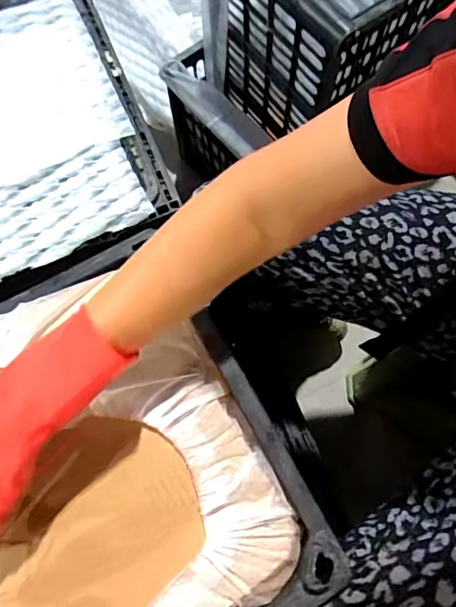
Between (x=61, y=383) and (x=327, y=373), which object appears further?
(x=327, y=373)

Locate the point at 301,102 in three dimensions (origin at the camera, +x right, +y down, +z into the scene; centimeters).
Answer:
(11.3, -31.0, 69.2)

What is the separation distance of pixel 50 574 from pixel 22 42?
0.617 m

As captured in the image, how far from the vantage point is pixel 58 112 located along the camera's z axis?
0.575 meters

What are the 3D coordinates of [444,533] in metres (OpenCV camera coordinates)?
(0.175, 0.183, 0.400)

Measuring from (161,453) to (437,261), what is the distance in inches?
12.38

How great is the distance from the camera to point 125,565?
1.245ft

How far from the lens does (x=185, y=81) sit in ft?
2.602

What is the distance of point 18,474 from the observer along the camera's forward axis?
1.077 feet

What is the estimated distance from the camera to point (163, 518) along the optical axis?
389 millimetres

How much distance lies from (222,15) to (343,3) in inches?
9.24

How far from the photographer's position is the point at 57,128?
1.872 ft

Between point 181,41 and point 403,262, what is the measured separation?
0.748 m

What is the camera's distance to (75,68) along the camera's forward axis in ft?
1.958

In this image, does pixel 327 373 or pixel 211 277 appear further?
pixel 327 373

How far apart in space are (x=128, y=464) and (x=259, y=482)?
0.342ft

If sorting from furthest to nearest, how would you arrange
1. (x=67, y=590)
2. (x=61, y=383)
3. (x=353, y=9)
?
(x=353, y=9), (x=67, y=590), (x=61, y=383)

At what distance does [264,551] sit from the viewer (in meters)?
0.384

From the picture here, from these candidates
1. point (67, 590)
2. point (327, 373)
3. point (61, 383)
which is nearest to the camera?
point (61, 383)

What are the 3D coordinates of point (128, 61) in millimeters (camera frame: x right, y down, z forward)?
(-212, -517, 966)

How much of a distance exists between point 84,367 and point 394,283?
1.023 feet

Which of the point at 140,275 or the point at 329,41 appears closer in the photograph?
the point at 140,275

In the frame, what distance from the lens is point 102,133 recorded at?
55.9 cm
